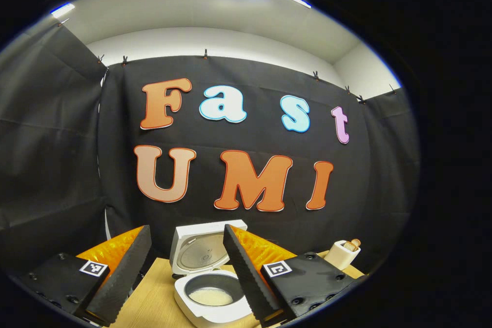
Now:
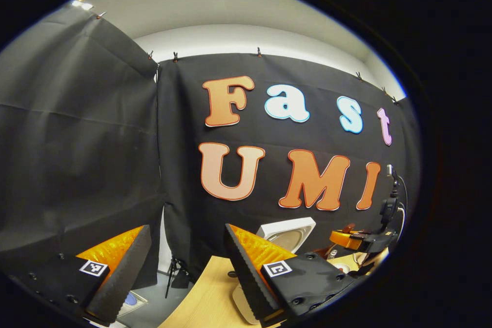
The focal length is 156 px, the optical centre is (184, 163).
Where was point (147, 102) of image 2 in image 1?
[89, 106]
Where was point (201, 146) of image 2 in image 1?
[136, 149]
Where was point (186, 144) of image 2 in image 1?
[125, 147]
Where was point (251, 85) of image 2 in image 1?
[188, 87]
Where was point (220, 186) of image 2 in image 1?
[155, 188]
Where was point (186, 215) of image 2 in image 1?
[127, 217]
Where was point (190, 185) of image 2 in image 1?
[130, 187]
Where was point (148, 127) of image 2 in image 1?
[87, 131]
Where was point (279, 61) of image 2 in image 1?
[224, 63]
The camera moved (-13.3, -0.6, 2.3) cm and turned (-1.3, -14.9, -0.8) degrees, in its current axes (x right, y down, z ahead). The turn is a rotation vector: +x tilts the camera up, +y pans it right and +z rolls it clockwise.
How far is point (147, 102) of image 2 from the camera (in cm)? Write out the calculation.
Same point in image 1: (89, 106)
Lens distortion: too large to triangulate
Depth ≈ 82.2 cm
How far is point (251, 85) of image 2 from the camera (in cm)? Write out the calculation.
Same point in image 1: (188, 87)
Lens distortion: too large to triangulate
Depth ≈ 66.6 cm
